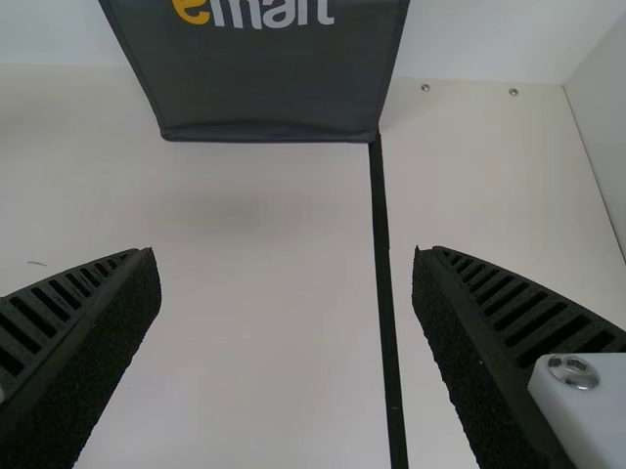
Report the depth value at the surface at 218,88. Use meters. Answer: 0.440 m
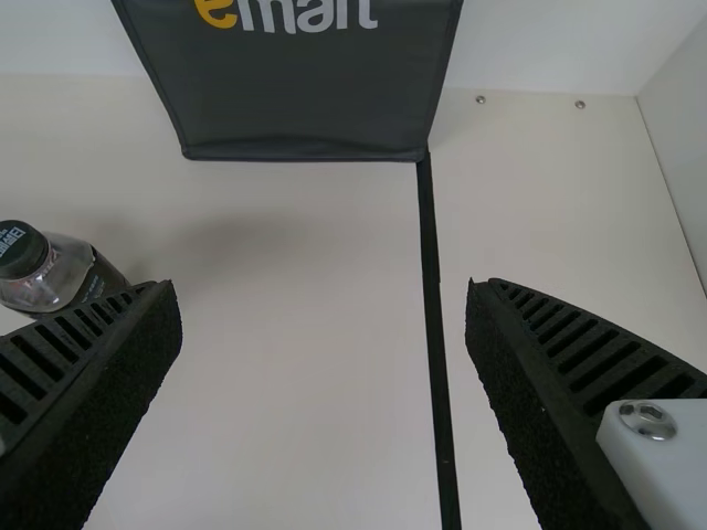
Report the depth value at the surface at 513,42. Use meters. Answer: 0.536 m
